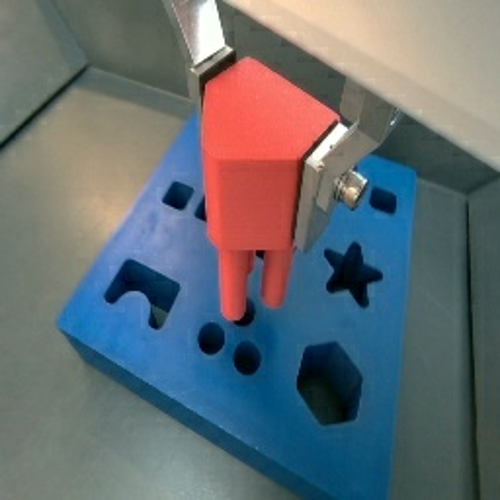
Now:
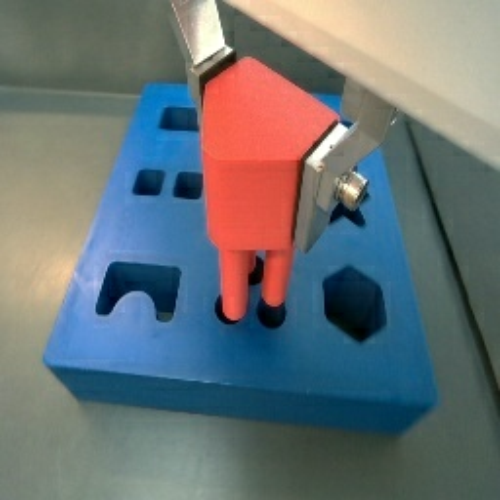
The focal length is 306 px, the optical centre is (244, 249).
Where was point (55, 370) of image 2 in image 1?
[64, 332]
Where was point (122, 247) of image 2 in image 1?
[139, 247]
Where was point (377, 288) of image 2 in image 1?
[359, 377]
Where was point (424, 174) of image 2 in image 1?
[470, 269]
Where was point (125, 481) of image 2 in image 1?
[100, 446]
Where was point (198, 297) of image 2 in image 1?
[187, 318]
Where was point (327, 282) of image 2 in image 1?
[311, 349]
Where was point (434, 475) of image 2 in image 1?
out of view
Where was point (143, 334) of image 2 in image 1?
[134, 333]
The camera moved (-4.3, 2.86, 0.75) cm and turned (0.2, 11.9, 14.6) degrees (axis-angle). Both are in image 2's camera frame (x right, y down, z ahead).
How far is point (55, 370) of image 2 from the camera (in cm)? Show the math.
Match in image 1: (64, 332)
Lens distortion: small, but non-square pixels can throw off triangulation
Depth ≈ 18.0 cm
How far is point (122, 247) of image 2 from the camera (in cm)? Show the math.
Match in image 1: (139, 247)
Lens distortion: small
With the camera's turn undone = (139, 247) rotated by (-0.2, -11.9, -14.6) degrees = (65, 286)
Disparity in x = 65 - 122 = -57 px
Pixels from centre = 65 - 244 = -179 px
Depth = (focal length * move right - pixels from centre * move ahead) / disparity = (306 * (-4.3) - (-179) * 0.75) / (-57) = (-1315.8 - (-134.25)) / (-57) = -1181.55 / (-57) = 20.7 cm
